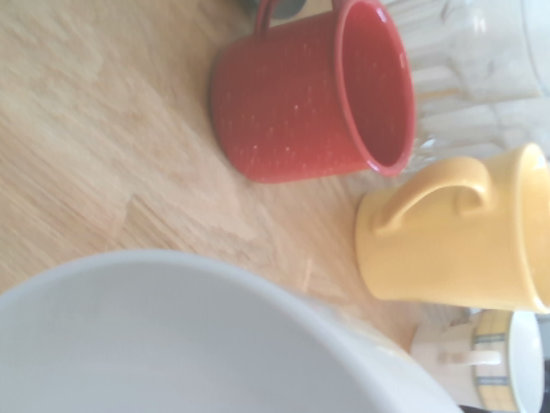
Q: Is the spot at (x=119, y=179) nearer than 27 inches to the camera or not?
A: Yes.
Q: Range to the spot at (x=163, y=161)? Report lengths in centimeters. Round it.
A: 37 centimeters.
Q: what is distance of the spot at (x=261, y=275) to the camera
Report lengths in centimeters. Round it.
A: 43 centimeters.
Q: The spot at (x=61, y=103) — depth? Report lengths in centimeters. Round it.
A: 32 centimeters.
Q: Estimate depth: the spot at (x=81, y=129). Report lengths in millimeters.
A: 329 millimeters.
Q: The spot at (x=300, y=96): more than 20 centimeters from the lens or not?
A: Yes.
